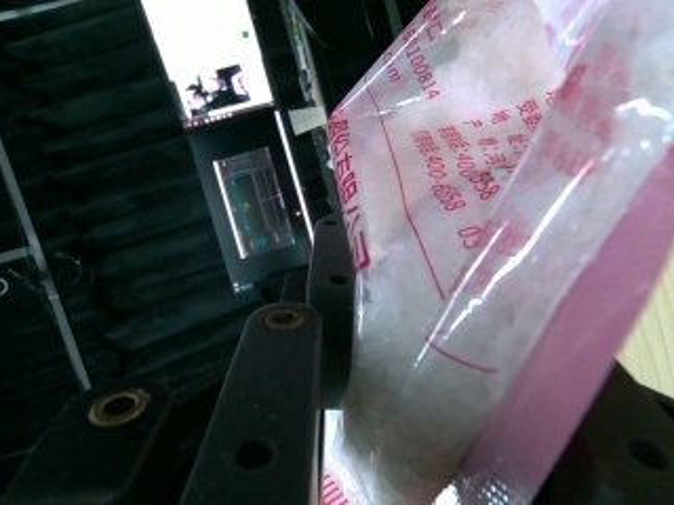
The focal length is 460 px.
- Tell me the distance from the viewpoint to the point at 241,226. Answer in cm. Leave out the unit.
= 205.2
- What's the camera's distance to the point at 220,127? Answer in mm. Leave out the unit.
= 1931
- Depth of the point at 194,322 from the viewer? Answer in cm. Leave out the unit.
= 274.7
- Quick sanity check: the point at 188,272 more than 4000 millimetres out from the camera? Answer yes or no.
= No
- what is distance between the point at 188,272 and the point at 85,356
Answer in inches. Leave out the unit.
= 31.2
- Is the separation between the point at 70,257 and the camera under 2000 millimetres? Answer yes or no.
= No
